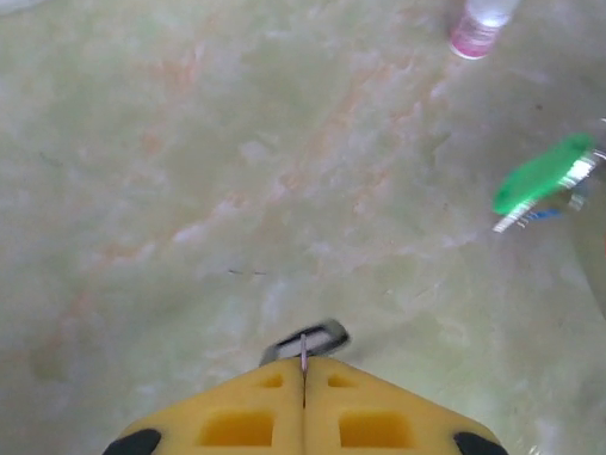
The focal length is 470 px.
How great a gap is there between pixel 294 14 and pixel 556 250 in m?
0.215

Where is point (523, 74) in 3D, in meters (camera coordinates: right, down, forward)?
(0.146, -0.102, 0.307)

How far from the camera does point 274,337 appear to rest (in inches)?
8.76

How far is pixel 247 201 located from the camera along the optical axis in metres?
0.247

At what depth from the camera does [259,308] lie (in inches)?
8.93

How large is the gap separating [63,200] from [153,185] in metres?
0.044

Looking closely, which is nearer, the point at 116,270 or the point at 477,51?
the point at 116,270

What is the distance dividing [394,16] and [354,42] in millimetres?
39

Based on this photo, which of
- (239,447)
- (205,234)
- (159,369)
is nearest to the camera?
(239,447)

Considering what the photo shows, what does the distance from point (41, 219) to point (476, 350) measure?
22.4 centimetres

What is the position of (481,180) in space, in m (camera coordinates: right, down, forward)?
(0.103, -0.027, 0.270)

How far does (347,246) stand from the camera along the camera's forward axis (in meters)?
0.244

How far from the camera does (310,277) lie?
0.774 feet

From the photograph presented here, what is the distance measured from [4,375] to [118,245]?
0.238ft

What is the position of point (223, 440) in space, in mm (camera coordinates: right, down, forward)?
(-12, 33, 74)

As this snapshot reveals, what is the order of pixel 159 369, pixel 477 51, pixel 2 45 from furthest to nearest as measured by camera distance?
1. pixel 477 51
2. pixel 2 45
3. pixel 159 369

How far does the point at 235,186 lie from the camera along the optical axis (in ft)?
0.819

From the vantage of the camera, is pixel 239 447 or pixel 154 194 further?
pixel 154 194

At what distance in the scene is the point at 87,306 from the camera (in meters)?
0.217

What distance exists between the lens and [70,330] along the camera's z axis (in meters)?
0.213

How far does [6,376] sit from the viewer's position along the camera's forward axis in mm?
202

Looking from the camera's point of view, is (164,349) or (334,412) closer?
(334,412)
